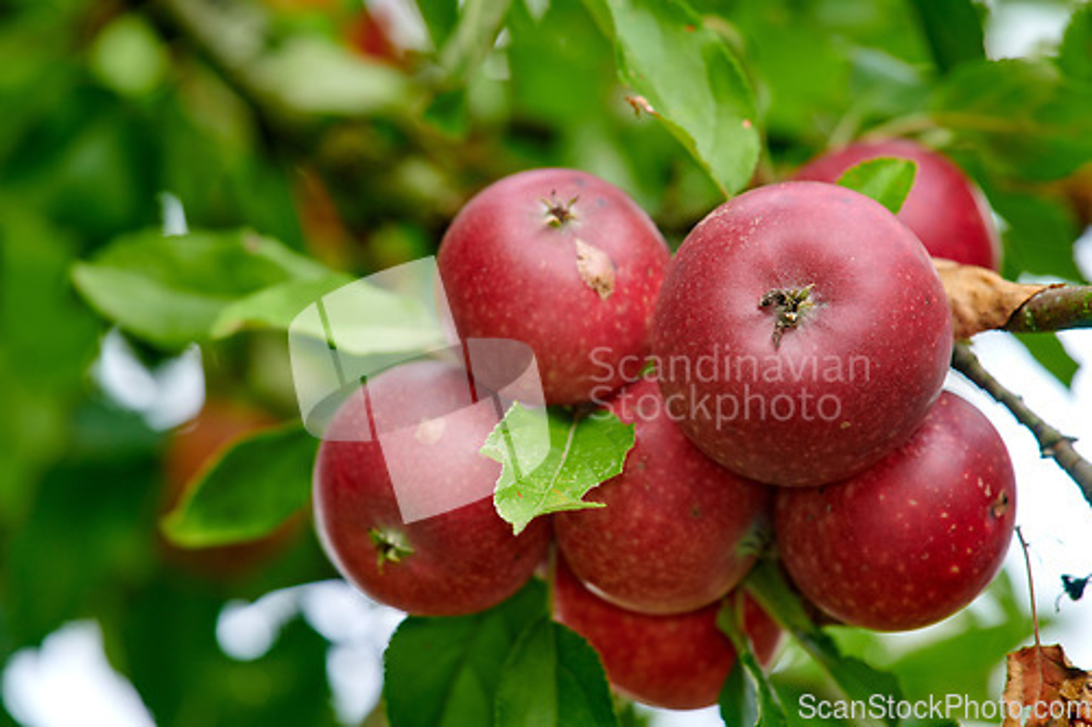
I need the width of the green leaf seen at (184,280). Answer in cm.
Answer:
3.3
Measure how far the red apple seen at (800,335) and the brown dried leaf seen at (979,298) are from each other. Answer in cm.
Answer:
6.3
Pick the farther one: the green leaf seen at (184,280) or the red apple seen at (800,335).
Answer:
green leaf
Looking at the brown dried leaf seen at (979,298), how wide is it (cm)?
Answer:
1.9
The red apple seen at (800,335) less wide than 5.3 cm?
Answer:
No.
